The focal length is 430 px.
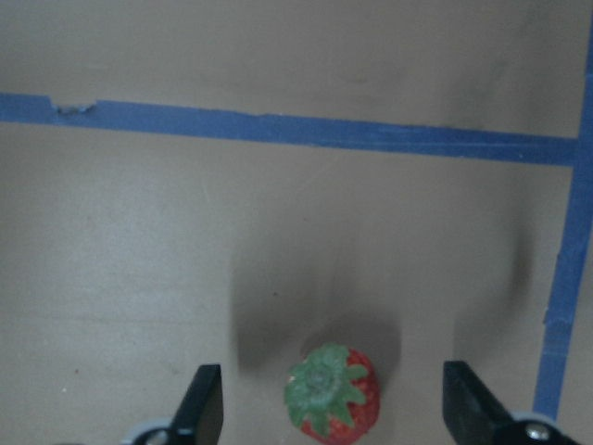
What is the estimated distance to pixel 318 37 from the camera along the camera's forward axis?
14.7 cm

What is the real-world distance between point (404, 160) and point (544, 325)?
8.0 centimetres

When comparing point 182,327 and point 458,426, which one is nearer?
point 458,426

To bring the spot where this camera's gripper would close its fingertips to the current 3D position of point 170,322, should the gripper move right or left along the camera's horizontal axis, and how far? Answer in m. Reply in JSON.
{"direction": "left", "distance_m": 0.059}

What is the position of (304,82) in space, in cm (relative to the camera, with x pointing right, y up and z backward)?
(0.2, 4.9, -14.8)

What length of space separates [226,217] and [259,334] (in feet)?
0.15

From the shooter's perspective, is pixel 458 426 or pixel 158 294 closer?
pixel 458 426

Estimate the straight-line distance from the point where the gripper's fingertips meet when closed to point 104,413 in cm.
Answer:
8.7

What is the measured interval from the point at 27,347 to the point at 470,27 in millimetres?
197

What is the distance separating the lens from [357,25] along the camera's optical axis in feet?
0.48

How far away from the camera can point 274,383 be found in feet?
0.53

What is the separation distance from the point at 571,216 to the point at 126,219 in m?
0.16

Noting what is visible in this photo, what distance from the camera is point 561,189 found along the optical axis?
0.15m

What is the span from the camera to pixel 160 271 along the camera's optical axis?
0.16 metres

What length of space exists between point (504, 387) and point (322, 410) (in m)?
0.07

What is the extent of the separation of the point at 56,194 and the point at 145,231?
0.03 meters

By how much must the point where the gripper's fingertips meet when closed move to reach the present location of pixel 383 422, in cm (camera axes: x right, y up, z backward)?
(2.0, -1.8, -0.3)

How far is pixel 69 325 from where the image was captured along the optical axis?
0.524ft

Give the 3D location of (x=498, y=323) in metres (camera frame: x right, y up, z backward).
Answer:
(0.074, -0.036, -0.158)

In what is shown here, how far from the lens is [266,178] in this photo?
0.501ft

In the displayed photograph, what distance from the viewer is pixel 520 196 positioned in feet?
0.50

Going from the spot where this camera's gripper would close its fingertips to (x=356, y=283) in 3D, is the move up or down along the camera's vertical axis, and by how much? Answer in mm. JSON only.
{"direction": "up", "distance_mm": 36}

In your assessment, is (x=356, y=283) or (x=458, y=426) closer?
(x=458, y=426)

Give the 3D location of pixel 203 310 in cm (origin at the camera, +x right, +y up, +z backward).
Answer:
(-3.5, -3.2, -15.9)

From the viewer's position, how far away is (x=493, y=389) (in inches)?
6.35
